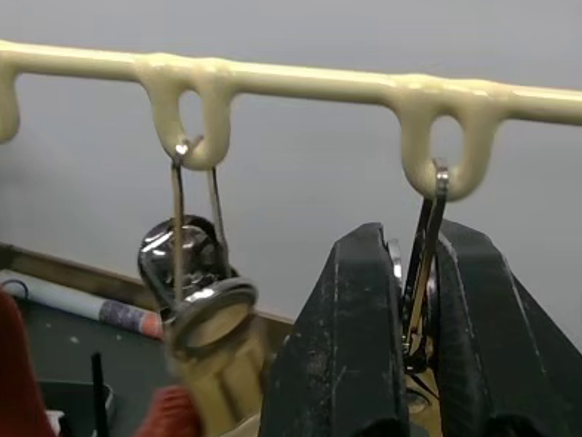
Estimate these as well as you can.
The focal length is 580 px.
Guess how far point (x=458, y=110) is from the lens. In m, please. It's about 0.090 m away.
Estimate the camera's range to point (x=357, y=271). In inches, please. Its depth is about 3.1 in.
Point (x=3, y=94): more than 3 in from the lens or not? Yes
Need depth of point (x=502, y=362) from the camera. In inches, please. About 2.6 in from the camera.
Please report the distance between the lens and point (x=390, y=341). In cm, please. It's 6.7 cm away.
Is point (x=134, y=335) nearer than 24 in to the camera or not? No
